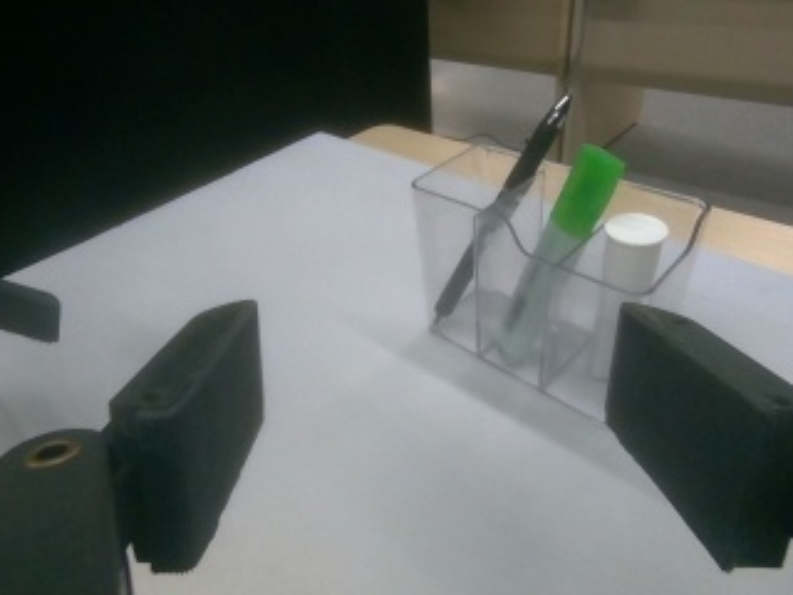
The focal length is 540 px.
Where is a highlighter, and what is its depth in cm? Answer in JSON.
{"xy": [595, 172], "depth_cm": 24.8}
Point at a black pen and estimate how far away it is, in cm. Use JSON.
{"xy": [519, 179], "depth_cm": 28.2}
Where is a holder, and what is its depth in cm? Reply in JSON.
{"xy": [563, 368], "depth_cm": 27.0}
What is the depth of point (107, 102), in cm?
110.0
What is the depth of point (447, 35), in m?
1.867
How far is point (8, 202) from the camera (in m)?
1.029
